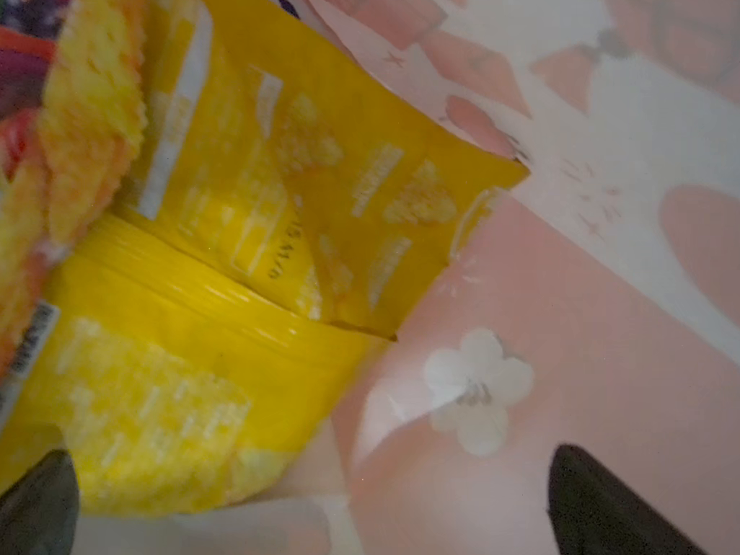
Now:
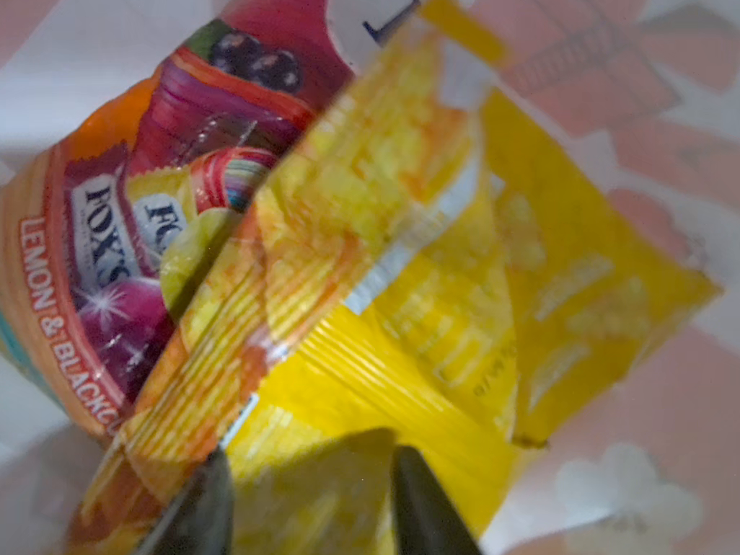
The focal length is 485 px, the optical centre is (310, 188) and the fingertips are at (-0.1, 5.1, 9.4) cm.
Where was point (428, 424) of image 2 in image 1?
[235, 315]
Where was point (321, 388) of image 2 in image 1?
[123, 293]
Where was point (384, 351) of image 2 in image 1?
[181, 249]
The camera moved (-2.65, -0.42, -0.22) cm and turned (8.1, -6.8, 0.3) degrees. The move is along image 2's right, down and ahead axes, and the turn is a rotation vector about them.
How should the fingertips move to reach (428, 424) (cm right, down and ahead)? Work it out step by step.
Match in image 1: (235, 315)
Lens distortion: small
With the camera's turn undone = (235, 315) rotated by (-8.1, 6.8, -0.3) degrees = (292, 390)
Parallax in x = 292 − 428 = -136 px
Pixels from centre = 292 − 310 = -18 px
Depth = (focal length × move right − pixels from centre × move ahead) / parallax = (485 × (-2.65) − (-18) × (-0.22)) / (-136) = (-1285.25 − 3.96) / (-136) = -1289.21 / (-136) = 9.5 cm
Right of the camera ≈ 2.3 cm
Down from the camera ≈ 4.3 cm
Offset = (right, down, depth) − fingertips = (2.3, 4.3, 9.5) − (-0.1, 5.1, 9.4) = (2.4, -0.8, 0.1) cm
Between the fingers? maybe
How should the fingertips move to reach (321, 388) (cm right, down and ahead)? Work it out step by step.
Match in image 1: (123, 293)
Lens distortion: small
With the camera's turn undone = (123, 293) rotated by (-8.1, 6.8, -0.3) degrees = (181, 363)
Parallax in x = 181 − 321 = -140 px
Pixels from centre = 181 − 310 = -129 px
Depth = (focal length × move right − pixels from centre × move ahead) / parallax = (485 × (-2.65) − (-129) × (-0.22)) / (-140) = (-1285.25 − 28.38) / (-140) = -1313.63 / (-140) = 9.4 cm
Right of the camera ≈ 0.2 cm
Down from the camera ≈ 3.6 cm
Offset = (right, down, depth) − fingertips = (0.2, 3.6, 9.4) − (-0.1, 5.1, 9.4) = (0.3, -1.5, 0.0) cm
Between the fingers? maybe
